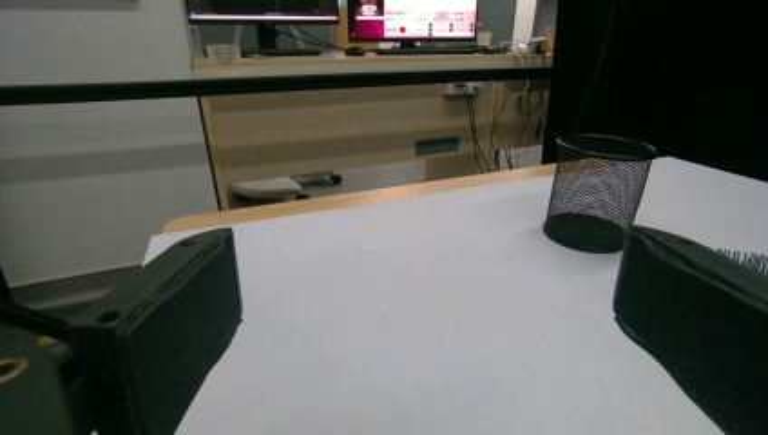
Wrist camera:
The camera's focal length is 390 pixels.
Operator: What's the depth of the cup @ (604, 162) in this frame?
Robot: The estimated depth of the cup @ (604, 162) from the camera is 34.7cm.
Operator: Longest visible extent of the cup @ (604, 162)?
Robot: The actual length of the cup @ (604, 162) is close to 12.0cm.
